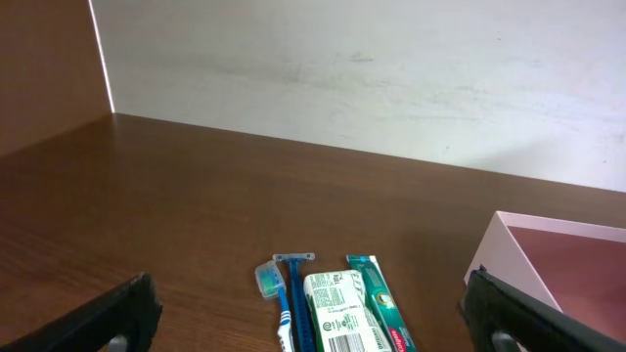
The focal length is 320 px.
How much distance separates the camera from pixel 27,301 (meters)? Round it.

0.28

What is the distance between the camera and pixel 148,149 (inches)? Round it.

22

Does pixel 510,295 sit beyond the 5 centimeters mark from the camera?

Yes

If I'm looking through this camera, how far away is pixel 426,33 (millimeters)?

520

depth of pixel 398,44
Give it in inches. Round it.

21

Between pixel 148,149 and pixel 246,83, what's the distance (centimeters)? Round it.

22

